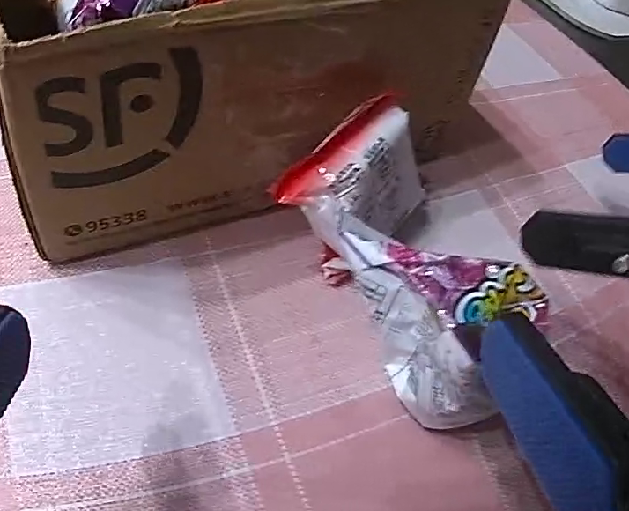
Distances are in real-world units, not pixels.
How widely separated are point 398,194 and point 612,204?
0.213 meters

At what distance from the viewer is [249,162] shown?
265 millimetres

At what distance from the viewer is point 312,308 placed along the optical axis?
281mm

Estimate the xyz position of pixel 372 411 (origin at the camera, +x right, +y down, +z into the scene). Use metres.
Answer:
(0.028, 0.075, 0.252)

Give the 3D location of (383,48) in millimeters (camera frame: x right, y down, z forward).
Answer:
(35, -98, 245)

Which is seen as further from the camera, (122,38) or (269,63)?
(269,63)

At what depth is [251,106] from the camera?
0.766 feet

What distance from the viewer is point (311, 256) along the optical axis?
302 mm

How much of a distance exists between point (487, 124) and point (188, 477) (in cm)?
33.3

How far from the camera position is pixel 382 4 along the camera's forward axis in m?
0.224

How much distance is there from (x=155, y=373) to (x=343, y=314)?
0.100 m

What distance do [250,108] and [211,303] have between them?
100 millimetres

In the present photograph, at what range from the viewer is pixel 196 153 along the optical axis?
0.798ft

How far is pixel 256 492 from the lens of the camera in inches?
8.64

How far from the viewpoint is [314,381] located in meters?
0.258

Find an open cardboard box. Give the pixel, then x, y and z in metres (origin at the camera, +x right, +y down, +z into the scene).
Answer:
[235, 114], at (-0.035, -0.062, 0.232)

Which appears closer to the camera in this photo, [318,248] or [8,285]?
[8,285]

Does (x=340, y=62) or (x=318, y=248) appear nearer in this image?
(x=340, y=62)
